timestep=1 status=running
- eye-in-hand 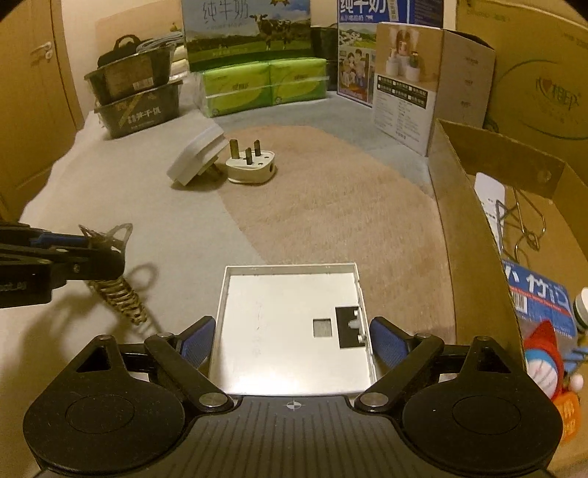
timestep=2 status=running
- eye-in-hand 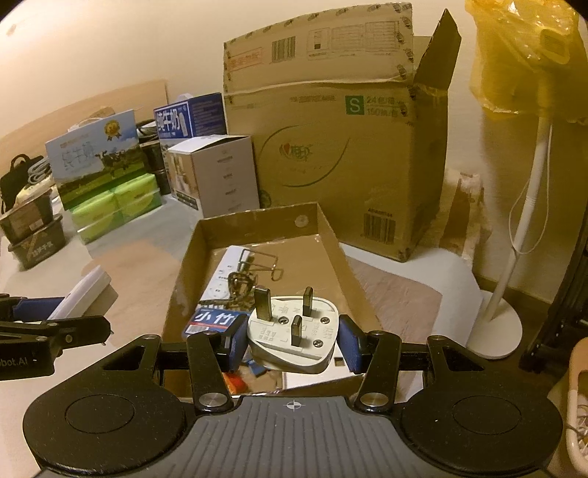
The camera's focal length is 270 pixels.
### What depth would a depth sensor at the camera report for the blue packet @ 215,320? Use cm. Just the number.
30.0

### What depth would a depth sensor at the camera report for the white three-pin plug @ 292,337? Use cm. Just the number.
11.8

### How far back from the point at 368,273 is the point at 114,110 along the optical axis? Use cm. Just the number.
92.4

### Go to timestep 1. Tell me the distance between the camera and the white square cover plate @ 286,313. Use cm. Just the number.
14.5

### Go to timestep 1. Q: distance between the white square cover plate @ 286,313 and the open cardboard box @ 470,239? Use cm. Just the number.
12.0

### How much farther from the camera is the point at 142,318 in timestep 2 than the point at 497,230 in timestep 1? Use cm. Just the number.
16.1

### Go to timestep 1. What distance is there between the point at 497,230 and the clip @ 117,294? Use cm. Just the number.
29.8

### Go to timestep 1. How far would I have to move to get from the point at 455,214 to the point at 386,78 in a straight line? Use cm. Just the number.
27.1

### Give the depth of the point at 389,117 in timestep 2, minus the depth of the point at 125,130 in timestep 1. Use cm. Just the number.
-14.5

